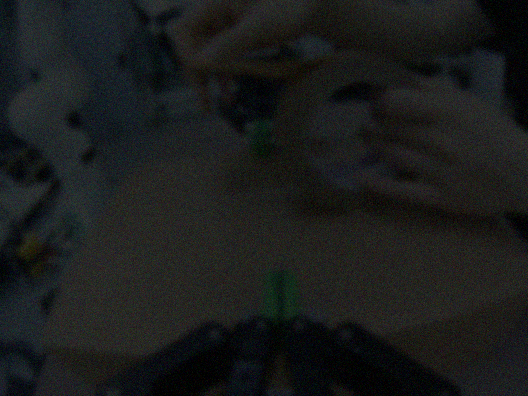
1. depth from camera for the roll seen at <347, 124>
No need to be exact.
~63 cm.
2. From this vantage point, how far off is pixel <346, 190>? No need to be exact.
~21 cm.
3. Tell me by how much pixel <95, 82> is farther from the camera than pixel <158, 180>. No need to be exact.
~296 cm.
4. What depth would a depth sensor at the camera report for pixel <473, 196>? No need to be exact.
~17 cm.
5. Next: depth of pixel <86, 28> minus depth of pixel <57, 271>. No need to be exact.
~225 cm.
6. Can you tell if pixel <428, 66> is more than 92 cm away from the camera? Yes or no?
Yes.
